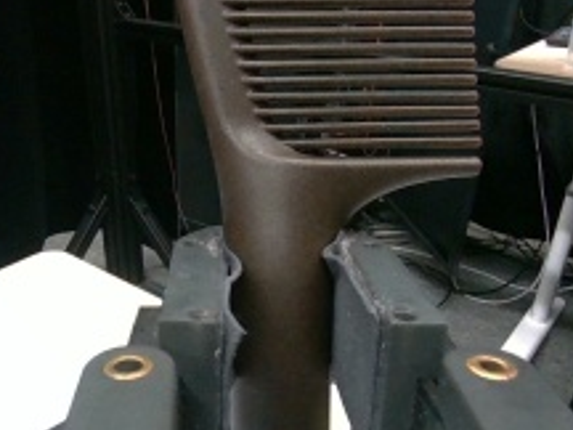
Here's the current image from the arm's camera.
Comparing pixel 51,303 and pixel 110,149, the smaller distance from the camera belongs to pixel 51,303.
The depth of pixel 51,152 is 1.5 metres.
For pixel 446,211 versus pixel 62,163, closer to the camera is pixel 62,163.
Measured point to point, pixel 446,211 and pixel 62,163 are 1.1 metres apart.
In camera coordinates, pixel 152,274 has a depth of 1.9 metres.
